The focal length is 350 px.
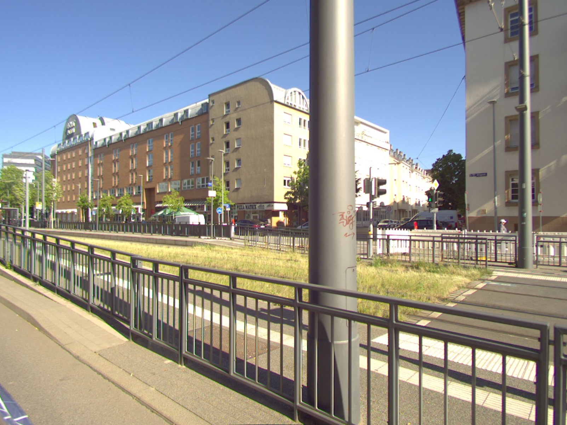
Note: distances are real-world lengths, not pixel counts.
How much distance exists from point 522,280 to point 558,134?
15542 mm

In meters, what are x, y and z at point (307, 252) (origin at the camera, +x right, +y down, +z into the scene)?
(1.04, 1.75, 15.97)

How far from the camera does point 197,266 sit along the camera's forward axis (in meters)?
10.9

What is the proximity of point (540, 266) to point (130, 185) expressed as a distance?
7055 cm

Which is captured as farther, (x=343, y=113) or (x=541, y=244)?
(x=541, y=244)

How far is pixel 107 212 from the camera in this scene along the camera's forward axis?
6440 centimetres

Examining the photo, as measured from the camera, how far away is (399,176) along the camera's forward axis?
7497 cm

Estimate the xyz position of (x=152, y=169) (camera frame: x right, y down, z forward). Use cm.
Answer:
(-2412, -773, 6412)

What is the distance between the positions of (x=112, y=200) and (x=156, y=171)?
10531 millimetres

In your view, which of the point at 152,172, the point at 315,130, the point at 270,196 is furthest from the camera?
the point at 152,172

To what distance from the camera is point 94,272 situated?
783 centimetres

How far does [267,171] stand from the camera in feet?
146

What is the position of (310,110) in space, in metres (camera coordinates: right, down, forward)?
(0.19, -0.71, 2.54)

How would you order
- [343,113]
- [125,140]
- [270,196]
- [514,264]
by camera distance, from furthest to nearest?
[125,140] → [270,196] → [514,264] → [343,113]

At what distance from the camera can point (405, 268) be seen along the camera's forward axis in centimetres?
1100

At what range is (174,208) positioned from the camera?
4841 cm

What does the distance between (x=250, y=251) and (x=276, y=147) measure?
101ft

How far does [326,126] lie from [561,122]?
23.1 metres

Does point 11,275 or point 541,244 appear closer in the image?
point 11,275

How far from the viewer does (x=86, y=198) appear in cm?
6987

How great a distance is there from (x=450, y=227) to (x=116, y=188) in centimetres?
6435

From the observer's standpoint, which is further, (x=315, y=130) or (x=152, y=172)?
(x=152, y=172)

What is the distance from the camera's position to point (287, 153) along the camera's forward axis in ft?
151
